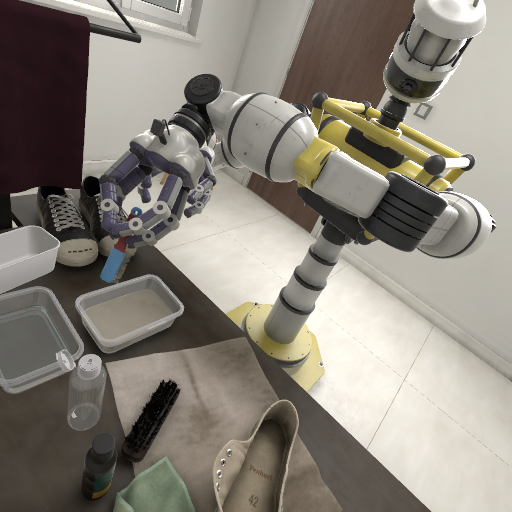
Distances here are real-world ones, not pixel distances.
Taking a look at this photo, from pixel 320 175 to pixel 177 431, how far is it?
503 millimetres

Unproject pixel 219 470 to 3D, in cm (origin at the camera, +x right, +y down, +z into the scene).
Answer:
(-5.1, 30.1, 47.6)

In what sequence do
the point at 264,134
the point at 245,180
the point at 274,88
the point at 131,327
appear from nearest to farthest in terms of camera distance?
the point at 264,134
the point at 131,327
the point at 274,88
the point at 245,180

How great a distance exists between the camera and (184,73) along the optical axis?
2.588 meters

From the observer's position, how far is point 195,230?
239.2cm

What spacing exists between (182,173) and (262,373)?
437 mm

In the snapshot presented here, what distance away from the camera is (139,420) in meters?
0.531

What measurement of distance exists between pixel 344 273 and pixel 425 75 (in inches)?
73.48

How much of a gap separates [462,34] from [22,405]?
1.135 m

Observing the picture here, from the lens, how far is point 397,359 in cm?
205.3

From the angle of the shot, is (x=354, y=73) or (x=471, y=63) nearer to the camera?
(x=471, y=63)

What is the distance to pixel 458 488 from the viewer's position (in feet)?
4.968

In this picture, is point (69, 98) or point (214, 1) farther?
point (214, 1)

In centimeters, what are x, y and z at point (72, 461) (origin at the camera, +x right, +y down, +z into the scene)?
(-26.1, 29.2, 48.4)

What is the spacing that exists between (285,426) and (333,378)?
1.258 m

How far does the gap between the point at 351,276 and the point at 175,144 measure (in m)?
2.190

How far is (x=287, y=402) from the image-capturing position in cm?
58.6

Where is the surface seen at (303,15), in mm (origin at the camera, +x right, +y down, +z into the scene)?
(345, -1746, 2467)

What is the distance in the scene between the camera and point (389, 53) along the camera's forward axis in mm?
2210

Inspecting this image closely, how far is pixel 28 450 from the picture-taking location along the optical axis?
47.6 cm

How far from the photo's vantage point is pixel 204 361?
685 millimetres

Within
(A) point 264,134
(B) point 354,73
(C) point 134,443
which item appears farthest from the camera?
(B) point 354,73

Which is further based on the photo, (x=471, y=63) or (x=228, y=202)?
(x=228, y=202)
